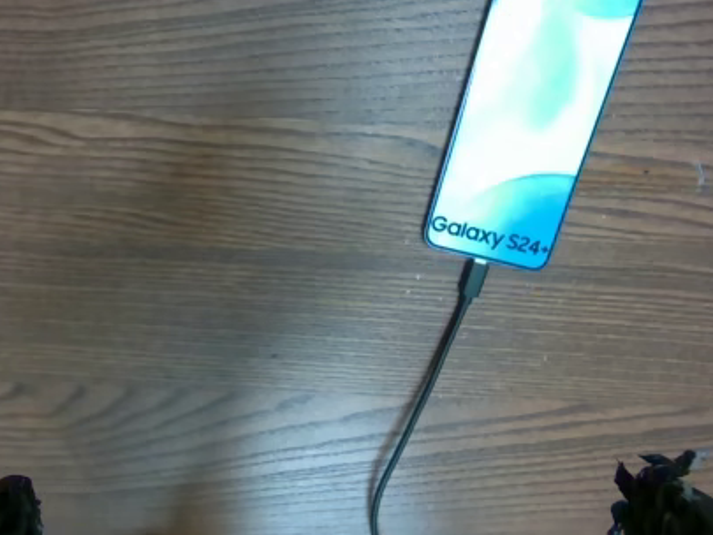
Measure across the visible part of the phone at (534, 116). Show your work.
Physical size ~ 7.3 cm
Edges: (466, 96), (592, 134)
Size in pixels = sqrt((592 - 466)**2 + (134 - 96)**2) = 132 px
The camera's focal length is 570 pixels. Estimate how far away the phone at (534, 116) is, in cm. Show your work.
Depth = focal length * physical size / size in pixels = 570 * 7.3 / 132 = 31.5 cm
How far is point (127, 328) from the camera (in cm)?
34.7
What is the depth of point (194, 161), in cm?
31.8
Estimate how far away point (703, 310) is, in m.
0.352
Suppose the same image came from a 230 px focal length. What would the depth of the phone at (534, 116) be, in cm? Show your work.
Depth = focal length * physical size / size in pixels = 230 * 7.3 / 132 = 12.7 cm
